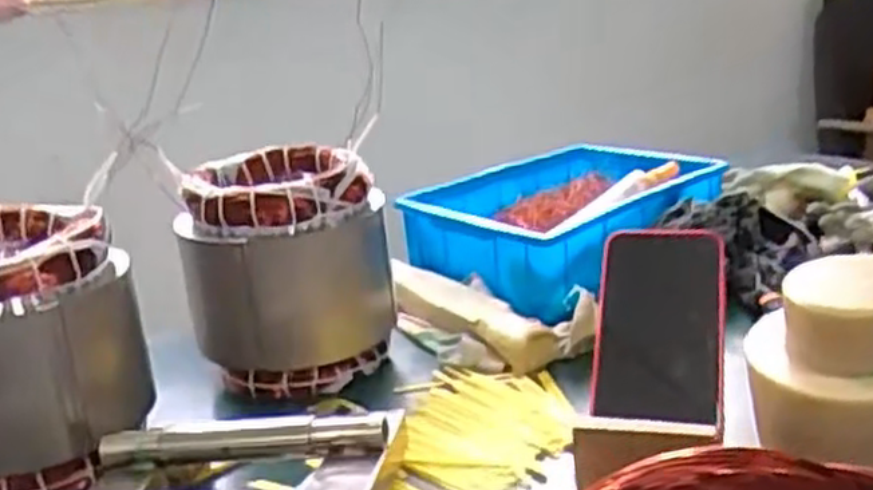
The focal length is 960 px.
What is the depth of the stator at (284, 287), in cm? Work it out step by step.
Edges: (284, 144), (284, 399)
Real size ≈ 20.0 cm
Size in the image = 399 - 144 = 255 px
Distance = focal length × real size / size in the image = 960 × 20.0 / 255 = 75.3 cm
